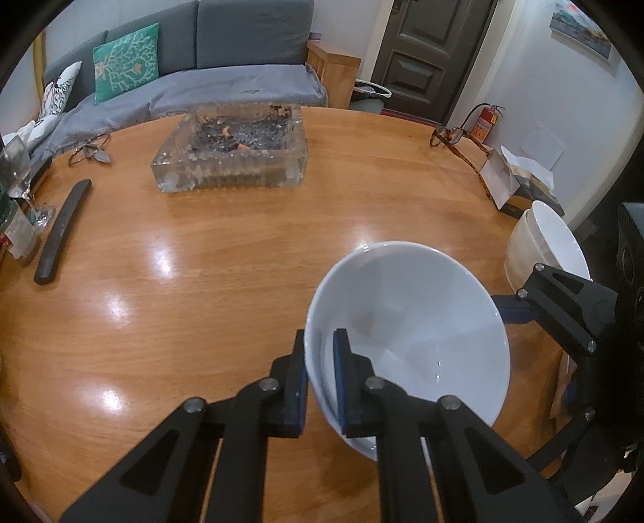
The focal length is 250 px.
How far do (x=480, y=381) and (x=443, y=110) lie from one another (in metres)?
2.34

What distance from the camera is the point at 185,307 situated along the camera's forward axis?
0.506 ft

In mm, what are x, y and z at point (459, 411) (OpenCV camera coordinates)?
(44, 45, 60)

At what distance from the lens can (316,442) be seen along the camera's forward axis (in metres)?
0.12

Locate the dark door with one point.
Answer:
[422, 57]

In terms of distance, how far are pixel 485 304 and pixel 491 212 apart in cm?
25.0

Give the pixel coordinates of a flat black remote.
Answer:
(62,237)

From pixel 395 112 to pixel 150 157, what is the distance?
6.528 feet

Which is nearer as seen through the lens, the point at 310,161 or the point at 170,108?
the point at 310,161

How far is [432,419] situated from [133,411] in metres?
0.17

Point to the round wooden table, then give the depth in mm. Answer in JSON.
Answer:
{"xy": [201, 289], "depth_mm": 163}

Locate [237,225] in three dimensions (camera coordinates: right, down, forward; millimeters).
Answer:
(-71, -40, 199)

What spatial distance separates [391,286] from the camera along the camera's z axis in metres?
0.15

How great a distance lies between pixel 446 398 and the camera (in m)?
0.07

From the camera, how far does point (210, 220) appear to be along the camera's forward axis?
197mm

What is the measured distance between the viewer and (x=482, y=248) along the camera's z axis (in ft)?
0.80

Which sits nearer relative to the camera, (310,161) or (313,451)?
(313,451)

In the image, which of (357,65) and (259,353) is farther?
(357,65)

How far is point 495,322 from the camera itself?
117mm

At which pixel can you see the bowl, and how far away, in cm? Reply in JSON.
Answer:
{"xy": [418, 322], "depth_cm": 15.3}

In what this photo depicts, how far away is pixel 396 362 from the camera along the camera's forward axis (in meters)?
0.15
